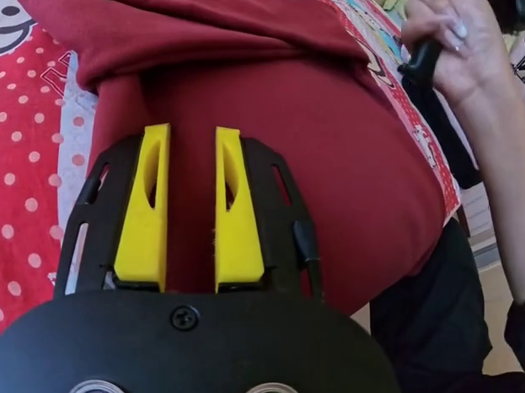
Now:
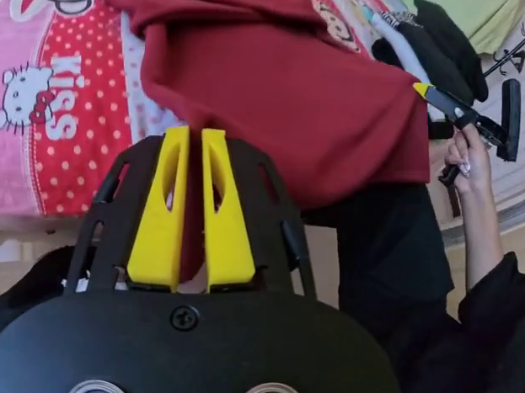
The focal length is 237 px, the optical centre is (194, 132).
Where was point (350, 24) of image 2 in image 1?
[377, 54]
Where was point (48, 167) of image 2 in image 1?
out of view
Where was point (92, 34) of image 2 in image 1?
[14, 91]
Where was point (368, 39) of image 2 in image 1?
[395, 69]
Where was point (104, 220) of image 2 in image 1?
on the gripper
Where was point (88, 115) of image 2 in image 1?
out of view
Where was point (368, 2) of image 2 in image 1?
[382, 26]
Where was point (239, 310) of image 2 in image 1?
on the gripper
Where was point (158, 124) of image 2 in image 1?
hidden
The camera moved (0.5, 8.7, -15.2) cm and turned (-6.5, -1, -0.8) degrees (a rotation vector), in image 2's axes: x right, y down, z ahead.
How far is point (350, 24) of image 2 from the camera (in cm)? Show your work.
In image 1: (377, 54)
Lens distortion: too large to triangulate
Estimated depth ≈ 64.1 cm
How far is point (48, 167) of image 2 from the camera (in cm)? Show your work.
In image 1: out of view, so can't triangulate
Estimated depth ≈ 22.4 cm
